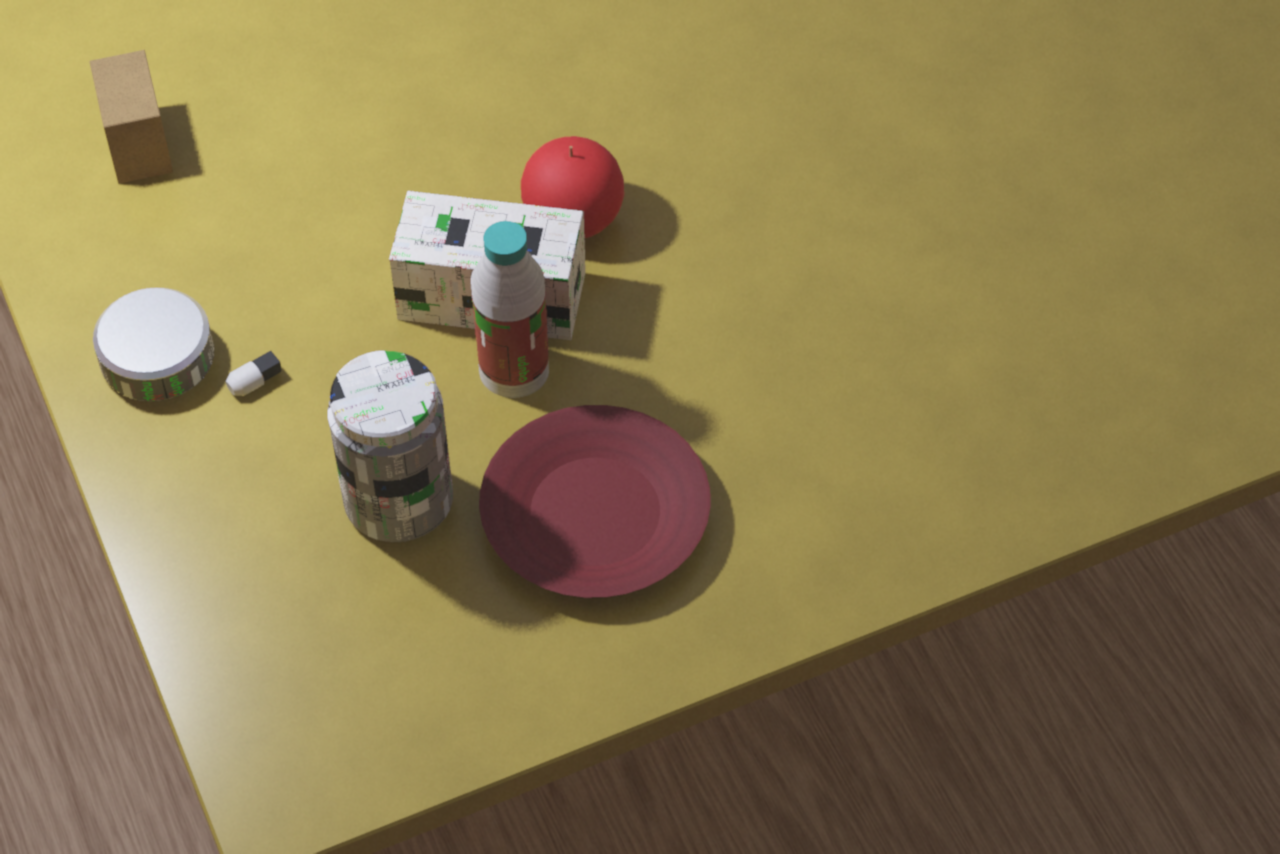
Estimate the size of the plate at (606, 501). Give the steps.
Actual size ≈ 16.3 cm
Endpoints: (479, 501), (709, 501)
Apparent size = 709 − 479 = 230 px
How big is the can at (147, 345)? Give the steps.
Actual size ≈ 8.4 cm
Endpoints: (97, 357), (210, 332)
Apparent size = √((210 − 97)² + (357 − 332)²) = 116 px
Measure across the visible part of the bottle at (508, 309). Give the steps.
Actual size ≈ 5.1 cm
Endpoints: (474, 311), (545, 307)
Apparent size = √((545 − 474)² + (311 − 307)²) = 71 px
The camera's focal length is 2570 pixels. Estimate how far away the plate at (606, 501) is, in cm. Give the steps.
Depth = focal length × actual size / apparent size = 2570 × 16.3 / 230 = 182.1 cm
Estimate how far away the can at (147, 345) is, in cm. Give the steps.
Depth = focal length × actual size / apparent size = 2570 × 8.4 / 116 = 186.1 cm
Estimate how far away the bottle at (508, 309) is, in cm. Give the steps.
Depth = focal length × actual size / apparent size = 2570 × 5.1 / 71 = 184.6 cm
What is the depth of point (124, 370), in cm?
186.5
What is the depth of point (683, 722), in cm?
175.4
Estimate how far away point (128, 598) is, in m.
1.79
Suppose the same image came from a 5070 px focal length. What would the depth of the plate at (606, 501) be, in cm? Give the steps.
Depth = focal length × actual size / apparent size = 5070 × 16.3 / 230 = 359.3 cm
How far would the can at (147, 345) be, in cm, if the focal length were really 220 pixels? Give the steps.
Depth = focal length × actual size / apparent size = 220 × 8.4 / 116 = 15.9 cm
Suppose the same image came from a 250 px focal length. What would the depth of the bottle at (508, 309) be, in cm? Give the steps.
Depth = focal length × actual size / apparent size = 250 × 5.1 / 71 = 18.0 cm
